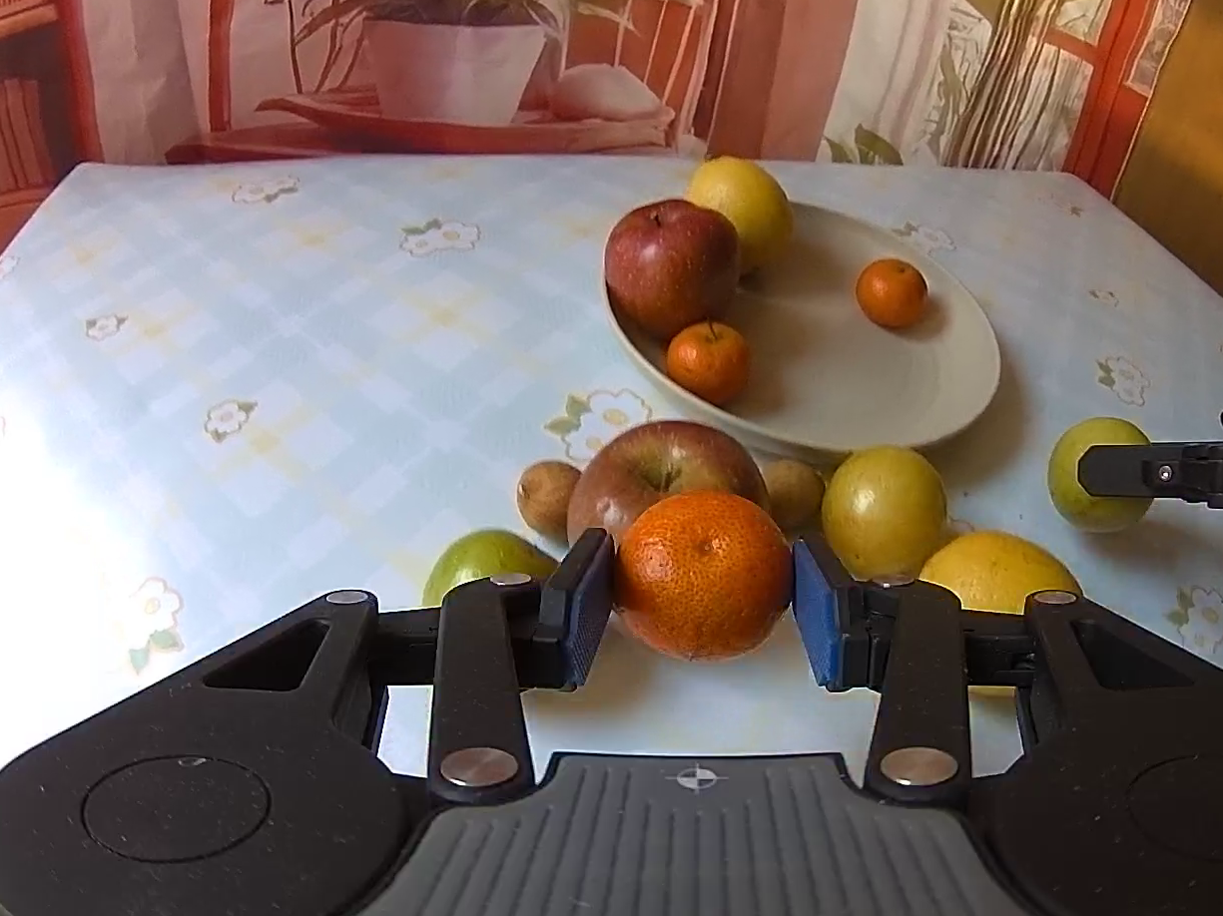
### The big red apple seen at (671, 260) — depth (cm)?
30.5 cm.

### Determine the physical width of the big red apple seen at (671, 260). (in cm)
5.9 cm.

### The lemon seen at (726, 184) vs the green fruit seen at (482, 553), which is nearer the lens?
The green fruit.

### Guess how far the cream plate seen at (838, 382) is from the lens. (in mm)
345 mm.

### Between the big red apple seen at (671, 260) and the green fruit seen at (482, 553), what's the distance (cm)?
15.0 cm.

